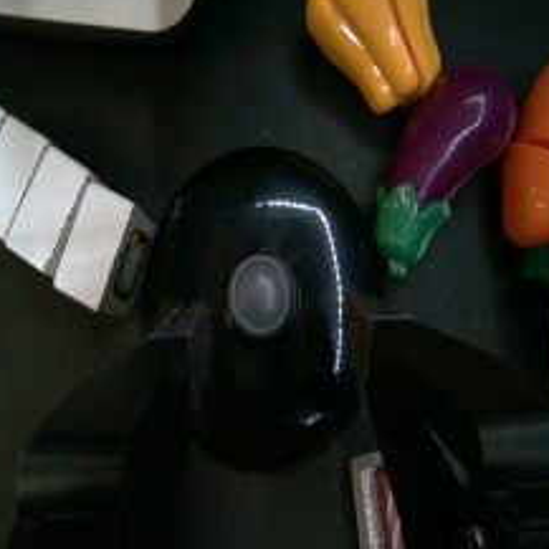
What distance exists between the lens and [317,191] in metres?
0.18

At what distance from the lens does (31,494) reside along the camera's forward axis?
0.07m

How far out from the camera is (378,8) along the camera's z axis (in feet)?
0.54

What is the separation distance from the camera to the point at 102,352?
0.19 m

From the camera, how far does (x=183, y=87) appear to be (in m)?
0.20

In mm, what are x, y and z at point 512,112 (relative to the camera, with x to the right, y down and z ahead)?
(100, -51, 170)

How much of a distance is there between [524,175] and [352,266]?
0.08 metres

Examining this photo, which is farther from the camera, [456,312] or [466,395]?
[456,312]

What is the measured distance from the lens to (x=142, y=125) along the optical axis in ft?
0.66

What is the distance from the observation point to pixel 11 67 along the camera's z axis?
8.14 inches

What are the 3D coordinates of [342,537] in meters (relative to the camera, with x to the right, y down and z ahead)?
(0.030, 0.087, 0.177)

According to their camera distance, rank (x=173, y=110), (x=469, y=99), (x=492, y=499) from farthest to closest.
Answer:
1. (x=173, y=110)
2. (x=469, y=99)
3. (x=492, y=499)

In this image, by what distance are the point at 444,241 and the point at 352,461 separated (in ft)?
0.29

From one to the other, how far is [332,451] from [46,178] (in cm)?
15.4

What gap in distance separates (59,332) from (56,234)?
0.05 m

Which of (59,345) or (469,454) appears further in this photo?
(59,345)

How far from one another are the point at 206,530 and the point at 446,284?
140 mm

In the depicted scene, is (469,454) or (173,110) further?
(173,110)

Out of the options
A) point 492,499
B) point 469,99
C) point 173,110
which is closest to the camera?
point 492,499

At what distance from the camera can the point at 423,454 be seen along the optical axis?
0.362 feet

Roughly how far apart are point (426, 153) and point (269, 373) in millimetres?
97

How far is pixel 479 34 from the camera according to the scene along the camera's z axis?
0.674 ft

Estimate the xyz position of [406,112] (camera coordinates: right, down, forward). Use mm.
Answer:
(65, -60, 199)
